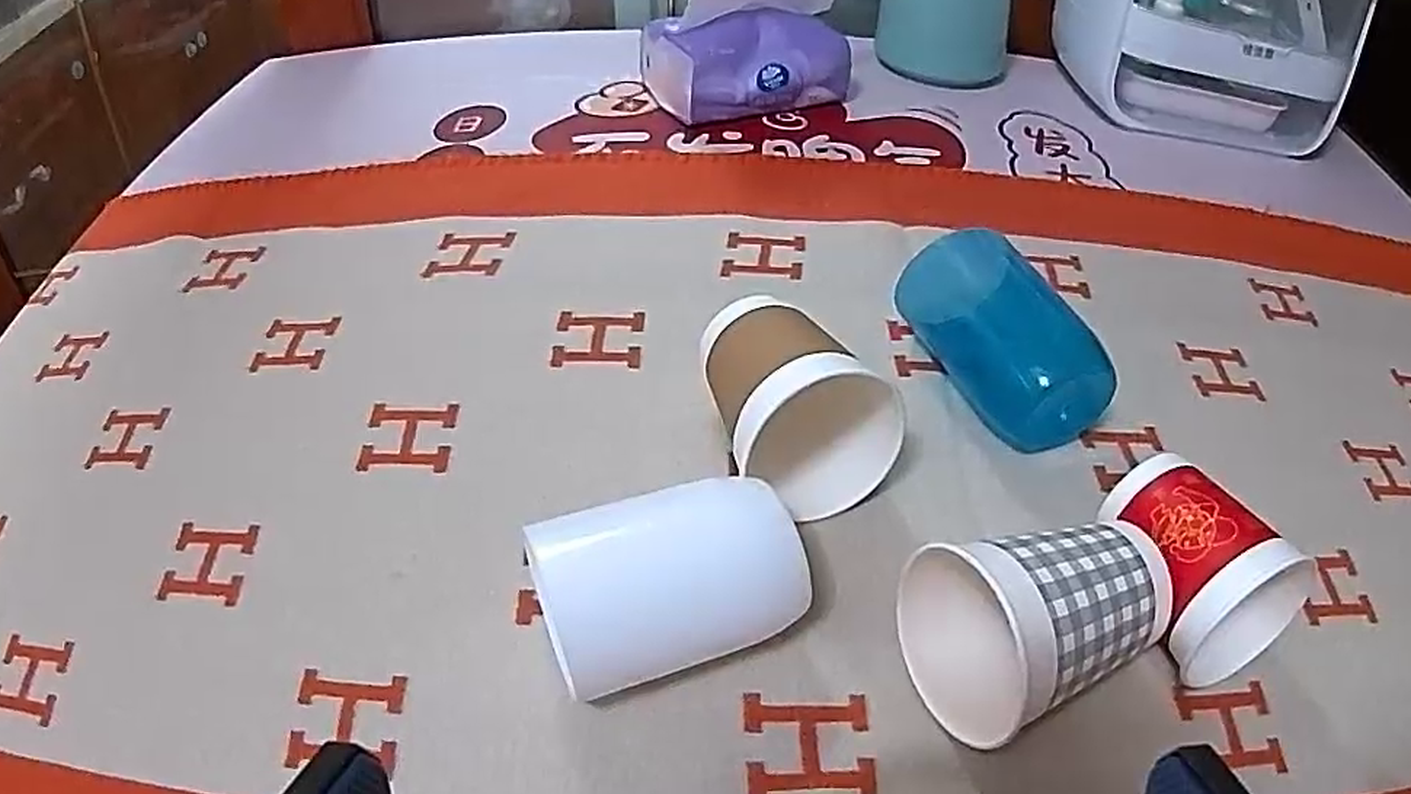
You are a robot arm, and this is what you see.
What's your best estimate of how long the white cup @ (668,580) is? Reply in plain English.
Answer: Roughly 9.2 cm at its longest.
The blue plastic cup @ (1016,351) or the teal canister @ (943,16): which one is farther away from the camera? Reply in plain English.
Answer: The teal canister, by depth.
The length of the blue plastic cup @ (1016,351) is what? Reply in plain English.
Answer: around 11.5 cm
